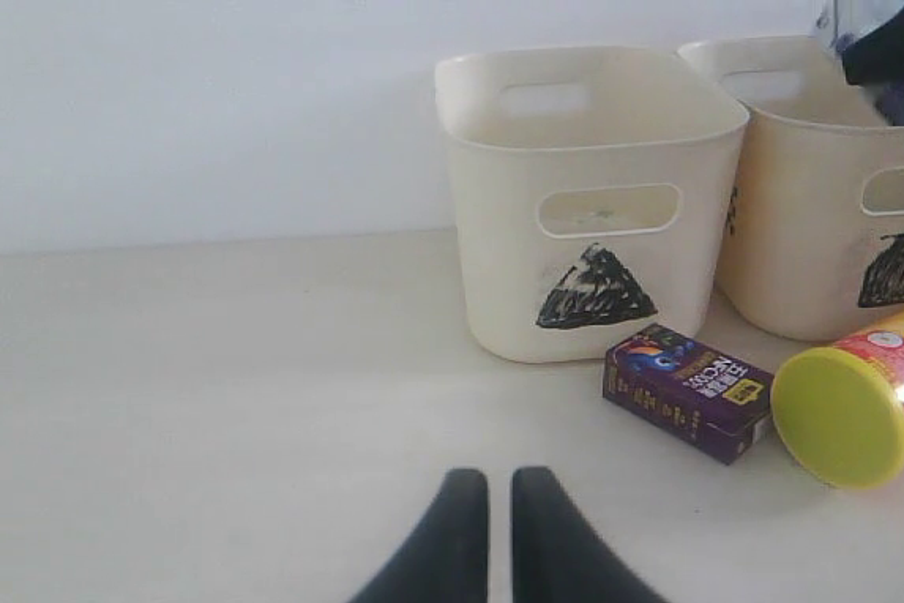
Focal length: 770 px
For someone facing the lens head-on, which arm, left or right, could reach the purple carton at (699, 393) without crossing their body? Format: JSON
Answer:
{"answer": "left"}
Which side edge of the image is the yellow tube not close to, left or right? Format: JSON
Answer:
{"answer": "left"}
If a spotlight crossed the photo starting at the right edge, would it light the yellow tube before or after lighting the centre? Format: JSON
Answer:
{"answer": "before"}
